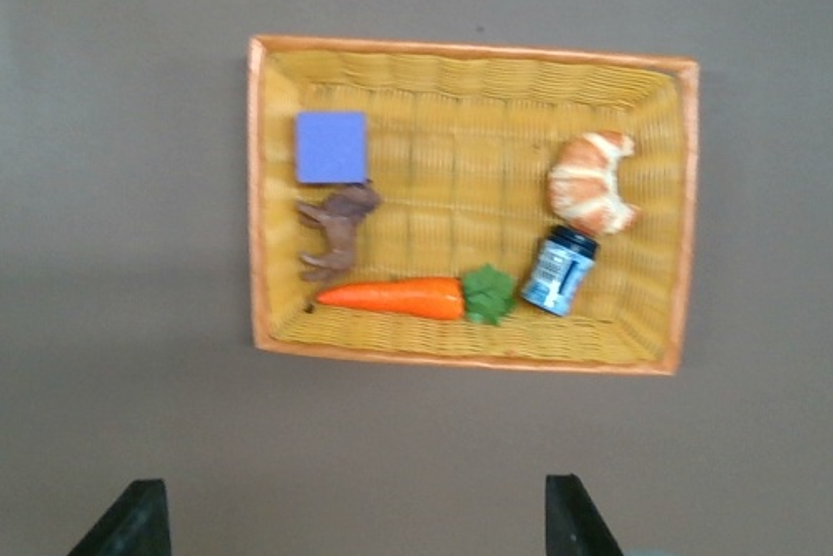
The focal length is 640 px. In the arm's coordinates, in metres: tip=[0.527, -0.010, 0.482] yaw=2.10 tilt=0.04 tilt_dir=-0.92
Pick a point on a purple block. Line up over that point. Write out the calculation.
Purple block: at (329, 138)
Going straight down, the gripper lands at: (403, 255)
Offset right in the image ~ -0.063 m
Offset up in the image ~ 0.111 m
Image right, in the arm's axes = (cos(yaw), sin(yaw)) = (cos(2.10), sin(2.10)) = (-0.505, 0.863)
Image up, in the arm's axes = (-sin(yaw), cos(yaw)) = (-0.863, -0.505)
Move = offset right * image right + offset up * image up = -0.063 * (-0.505, 0.863) + 0.111 * (-0.863, -0.505) = (-0.064, -0.110) m
New position = tip + move = (0.527, -0.010) + (-0.064, -0.110) = (0.463, -0.120) m
Distance to move = sqrt((-0.064)**2 + (-0.110)**2) = 0.127 m
Lined up already (within 0.02 m)? 0.127 >= 0.02, so no
